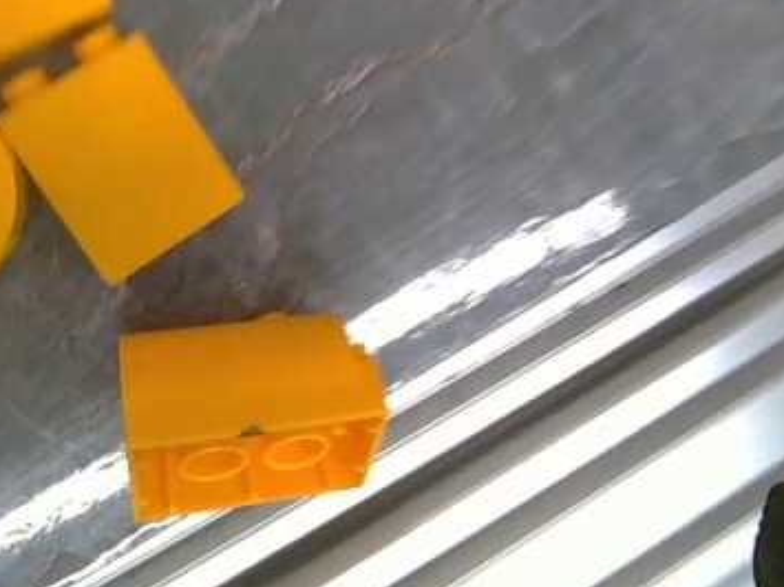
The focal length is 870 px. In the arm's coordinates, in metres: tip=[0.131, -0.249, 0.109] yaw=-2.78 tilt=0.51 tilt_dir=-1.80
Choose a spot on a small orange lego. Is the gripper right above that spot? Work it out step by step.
Small orange lego: pixel (261, 409)
Where the gripper would land: (240, 365)
Error right in the picture ≈ 0.003 m
Error up in the picture ≈ -0.006 m
Picture right, in the arm's axes = (cos(yaw), sin(yaw)) = (cos(-2.78), sin(-2.78)) = (-0.935, -0.354)
Picture up, in the arm's axes = (-sin(yaw), cos(yaw)) = (0.354, -0.935)
Move = error right × picture right + error up × picture up = 0.003 × (-0.935, -0.354) + (-0.006) × (0.354, -0.935) = (-0.005, 0.005) m
New position = tip + move = (0.131, -0.249) + (-0.005, 0.005) = (0.126, -0.244) m
Length of the move = √((-0.005)² + 0.005²) = 0.007 m
Lined up (within 0.02 m)? 0.007 < 0.02, so yes
